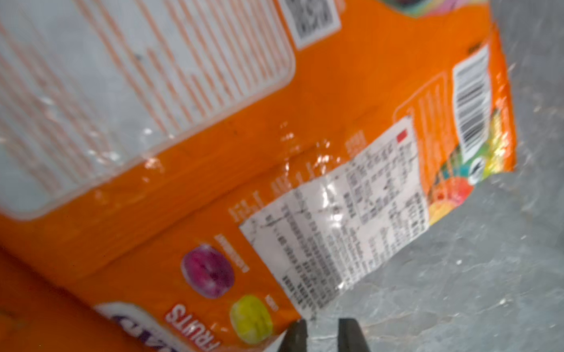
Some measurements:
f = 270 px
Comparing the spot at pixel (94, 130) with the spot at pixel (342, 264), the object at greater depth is the spot at pixel (342, 264).
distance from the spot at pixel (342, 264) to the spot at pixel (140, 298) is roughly 5.9 centimetres
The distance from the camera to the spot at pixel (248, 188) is 6.9 centimetres.
